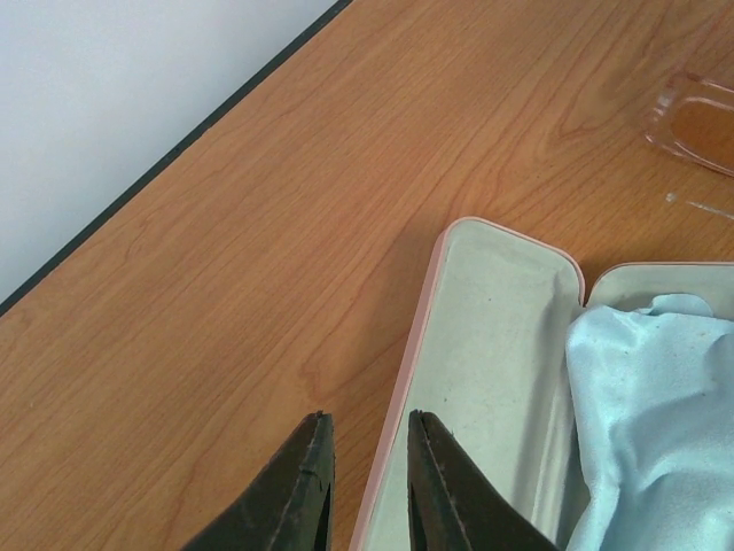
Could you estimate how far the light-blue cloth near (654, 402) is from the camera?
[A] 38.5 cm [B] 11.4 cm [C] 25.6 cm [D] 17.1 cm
[D]
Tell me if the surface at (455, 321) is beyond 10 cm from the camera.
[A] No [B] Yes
[B]
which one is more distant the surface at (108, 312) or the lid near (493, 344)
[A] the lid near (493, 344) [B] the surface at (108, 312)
[B]
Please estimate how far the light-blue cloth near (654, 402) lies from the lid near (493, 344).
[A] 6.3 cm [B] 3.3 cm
[A]
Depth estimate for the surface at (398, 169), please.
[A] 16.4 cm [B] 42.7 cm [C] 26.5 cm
[C]
